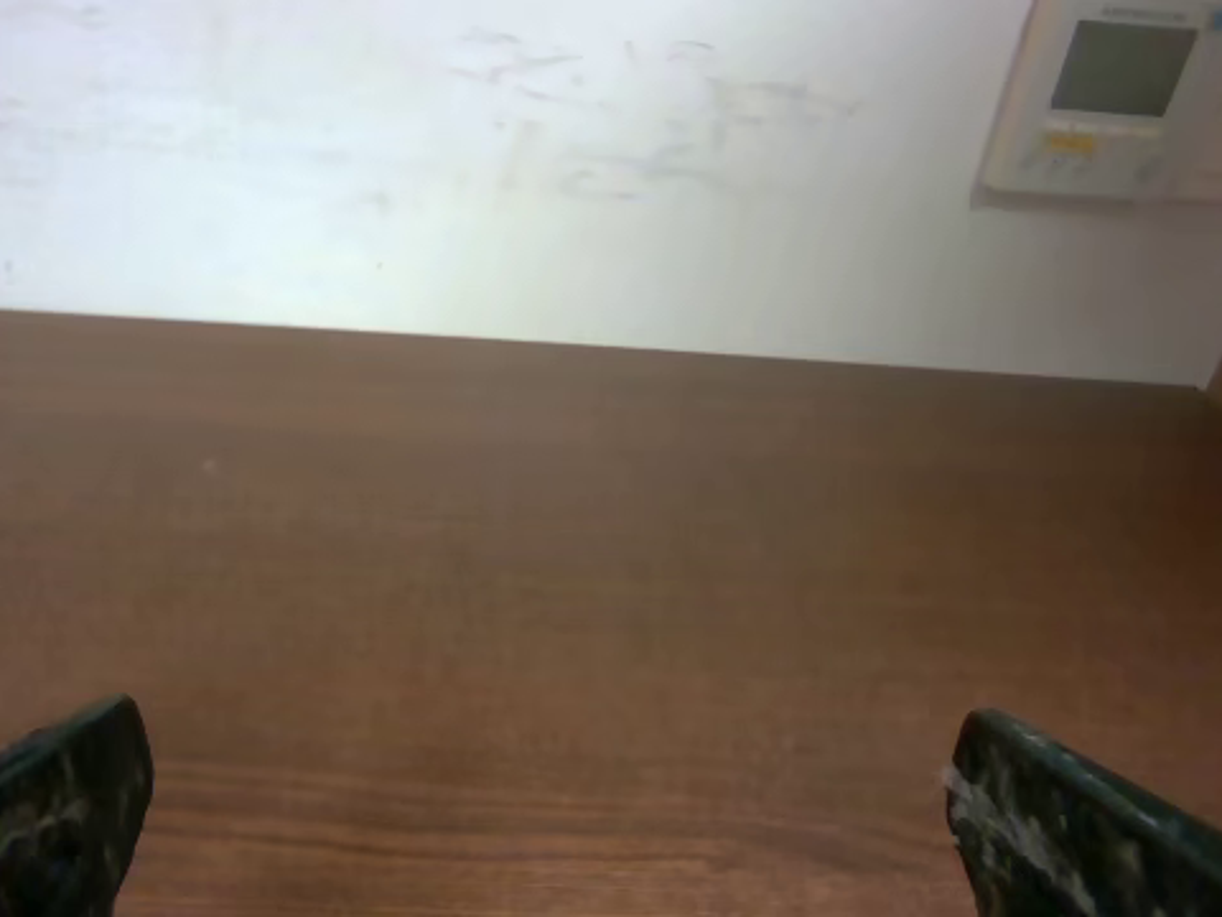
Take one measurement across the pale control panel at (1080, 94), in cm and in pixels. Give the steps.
True size ≈ 14.0 cm
Edges: (1007, 89), (1213, 104)
Size in the image = sqrt((1213 - 1007)^2 + (104 - 89)^2) = 207 px
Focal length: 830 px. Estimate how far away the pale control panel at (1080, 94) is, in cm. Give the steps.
Depth = focal length * true size / size in the image = 830 * 14.0 / 207 = 56.1 cm
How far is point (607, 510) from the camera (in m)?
0.440
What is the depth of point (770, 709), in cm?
32.9
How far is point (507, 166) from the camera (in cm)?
56.2
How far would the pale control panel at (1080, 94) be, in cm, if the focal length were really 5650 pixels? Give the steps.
Depth = focal length * true size / size in the image = 5650 * 14.0 / 207 = 382.1 cm
